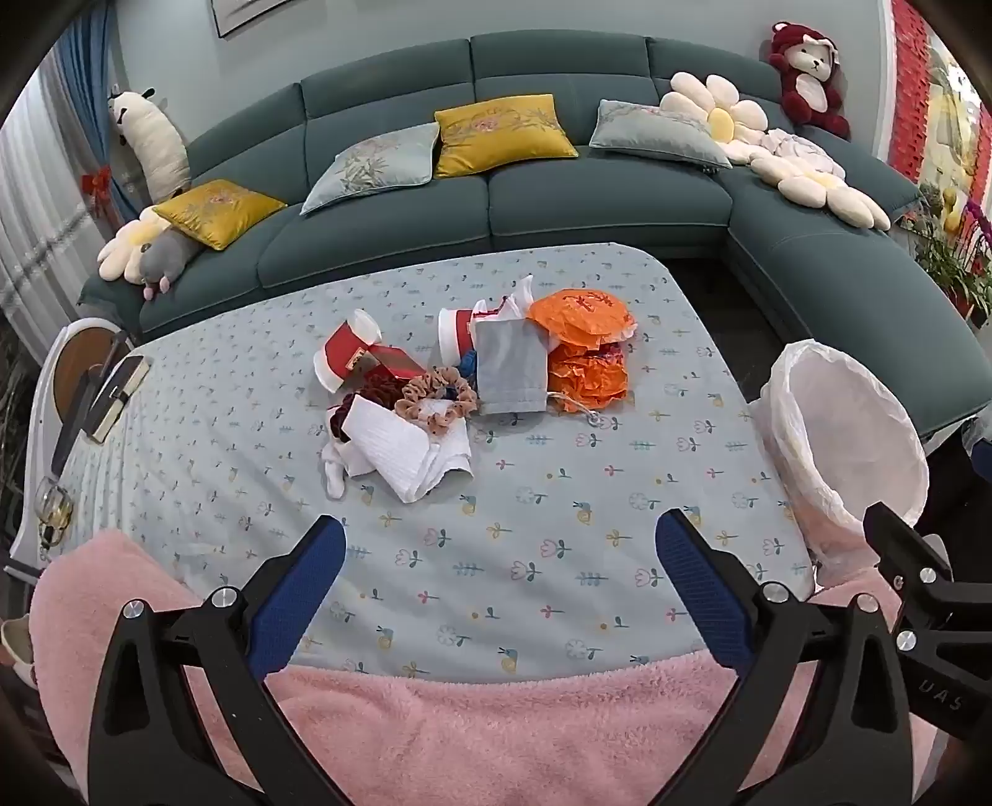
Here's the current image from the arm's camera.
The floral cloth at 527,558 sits 28 cm from the camera.
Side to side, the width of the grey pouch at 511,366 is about 7 cm.
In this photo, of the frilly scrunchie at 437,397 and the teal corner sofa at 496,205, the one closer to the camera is the frilly scrunchie.
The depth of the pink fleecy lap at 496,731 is 19 cm.
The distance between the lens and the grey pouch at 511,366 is 37 cm.
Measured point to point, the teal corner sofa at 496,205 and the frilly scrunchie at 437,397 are 71 cm apart.
